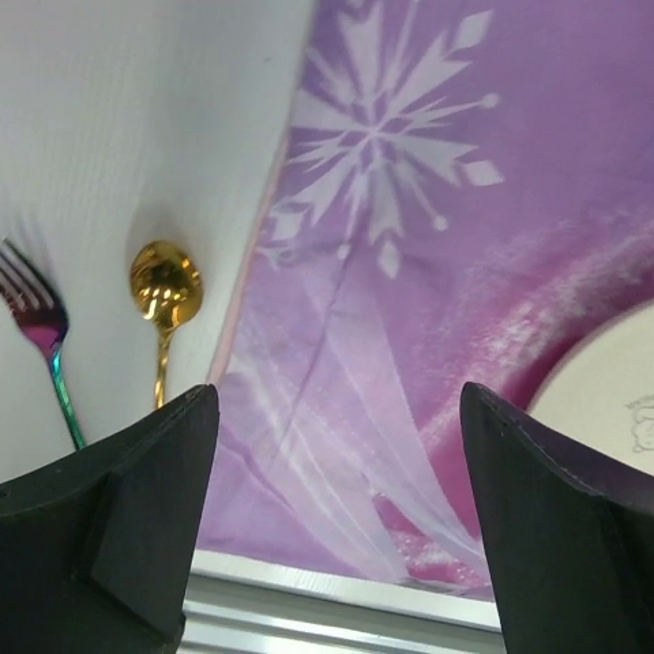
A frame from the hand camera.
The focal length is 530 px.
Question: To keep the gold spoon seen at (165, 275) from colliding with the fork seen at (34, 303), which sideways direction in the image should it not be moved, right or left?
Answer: left

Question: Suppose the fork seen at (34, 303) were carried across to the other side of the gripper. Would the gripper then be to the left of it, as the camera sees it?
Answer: yes

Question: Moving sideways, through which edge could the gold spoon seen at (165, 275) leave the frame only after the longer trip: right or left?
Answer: right

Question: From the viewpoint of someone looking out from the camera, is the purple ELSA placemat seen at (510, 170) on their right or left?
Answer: right

